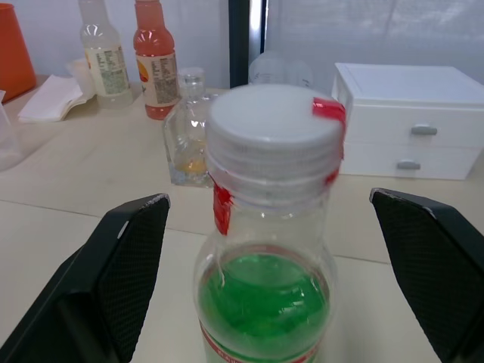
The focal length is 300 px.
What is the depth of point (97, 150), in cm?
42.3
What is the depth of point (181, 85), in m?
0.33
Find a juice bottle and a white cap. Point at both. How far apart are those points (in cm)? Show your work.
Juice bottle: pixel (153, 39), depth ≈ 43.1 cm
White cap: pixel (273, 153), depth ≈ 6.7 cm
Difference in the image plane ≈ 24.3 cm
Depth difference = 43.1 - 6.7 = 36.4 cm
Straight-line distance = sqrt(difference in the image plane^2 + depth difference^2) = sqrt(24.3^2 + 36.4^2) = 43.8 cm
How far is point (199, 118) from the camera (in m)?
0.33
